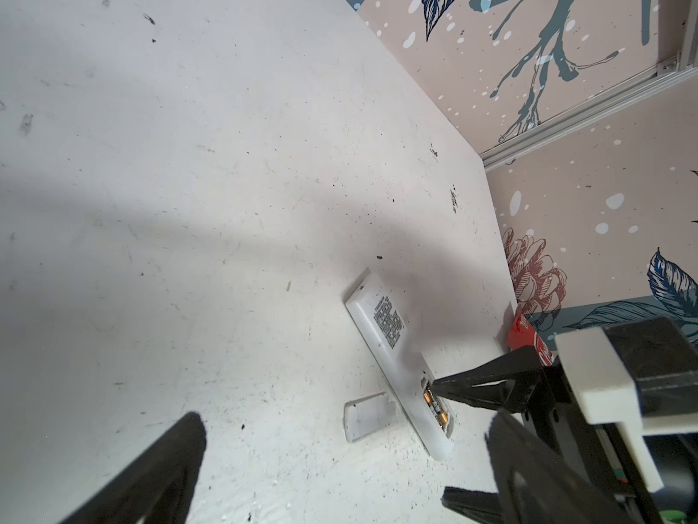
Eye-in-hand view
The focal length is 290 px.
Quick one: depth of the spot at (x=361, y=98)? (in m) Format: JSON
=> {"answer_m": 0.387}
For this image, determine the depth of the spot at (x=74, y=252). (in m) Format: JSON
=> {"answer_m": 0.136}
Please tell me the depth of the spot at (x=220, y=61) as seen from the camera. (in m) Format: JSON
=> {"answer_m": 0.226}
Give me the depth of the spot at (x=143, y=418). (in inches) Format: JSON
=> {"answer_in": 5.5}
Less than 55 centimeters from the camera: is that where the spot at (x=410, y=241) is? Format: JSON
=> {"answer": true}
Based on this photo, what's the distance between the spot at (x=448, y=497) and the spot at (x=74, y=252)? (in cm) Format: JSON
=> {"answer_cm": 24.1}
